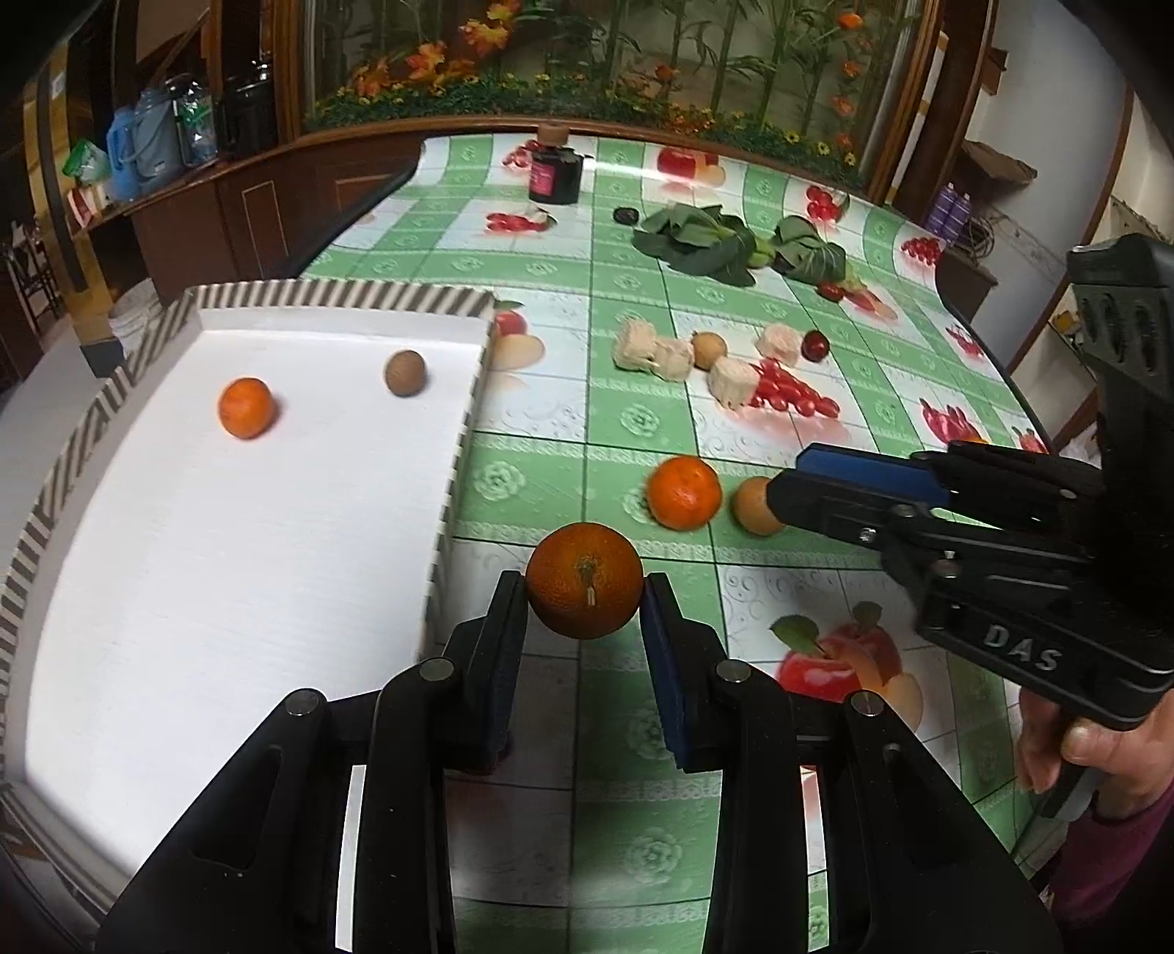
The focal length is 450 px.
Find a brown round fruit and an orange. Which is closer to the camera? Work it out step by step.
Brown round fruit: at (752, 511), depth ≈ 18.5 cm
Orange: at (585, 574), depth ≈ 10.8 cm
Comparison: 10.8 < 18.5
Closer: orange
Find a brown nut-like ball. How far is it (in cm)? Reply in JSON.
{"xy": [405, 372], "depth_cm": 21.0}
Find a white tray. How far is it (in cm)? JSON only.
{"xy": [210, 574], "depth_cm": 14.2}
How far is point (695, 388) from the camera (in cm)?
26.0
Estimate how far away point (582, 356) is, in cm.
26.4
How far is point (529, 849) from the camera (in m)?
0.11
